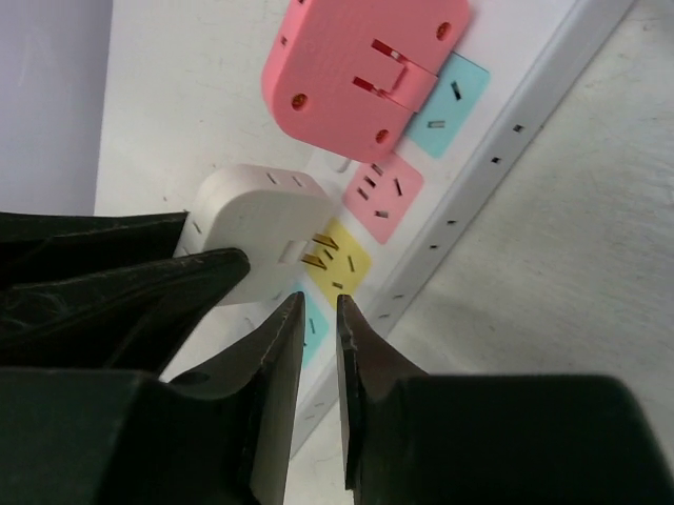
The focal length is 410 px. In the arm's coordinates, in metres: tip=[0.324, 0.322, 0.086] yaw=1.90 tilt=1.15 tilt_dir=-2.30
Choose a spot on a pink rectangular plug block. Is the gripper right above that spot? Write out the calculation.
Pink rectangular plug block: at (352, 67)
Going straight down, the gripper lands at: (429, 297)
Offset right in the picture ≈ 0.019 m, ignoring height (the point only appears left of the landing spot because of the viewpoint)
Offset up in the picture ≈ 0.079 m
Picture right, in the arm's axes = (cos(yaw), sin(yaw)) = (cos(1.90), sin(1.90)) = (-0.323, 0.946)
Picture up, in the arm's axes = (-sin(yaw), cos(yaw)) = (-0.946, -0.323)
Move = offset right × picture right + offset up × picture up = 0.019 × (-0.323, 0.946) + 0.079 × (-0.946, -0.323) = (-0.081, -0.008) m
Goal = tip + move = (0.324, 0.322) + (-0.081, -0.008) = (0.243, 0.314) m
Length of the move = √((-0.081)² + (-0.008)²) = 0.081 m
Lined up (within 0.02 m)? 0.081 ≥ 0.02, so no
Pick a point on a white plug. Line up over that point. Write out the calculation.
White plug: at (268, 213)
Going straight down, the gripper lands at: (429, 297)
Offset right in the picture ≈ -0.021 m
Offset up in the picture ≈ 0.035 m
Picture right, in the arm's axes = (cos(yaw), sin(yaw)) = (cos(1.90), sin(1.90)) = (-0.323, 0.946)
Picture up, in the arm's axes = (-sin(yaw), cos(yaw)) = (-0.946, -0.323)
Move = offset right × picture right + offset up × picture up = -0.021 × (-0.323, 0.946) + 0.035 × (-0.946, -0.323) = (-0.026, -0.031) m
Goal = tip + move = (0.324, 0.322) + (-0.026, -0.031) = (0.298, 0.291) m
Length of the move = √((-0.026)² + (-0.031)²) = 0.040 m
Lined up to begin with (within 0.02 m)? 0.040 ≥ 0.02, so no
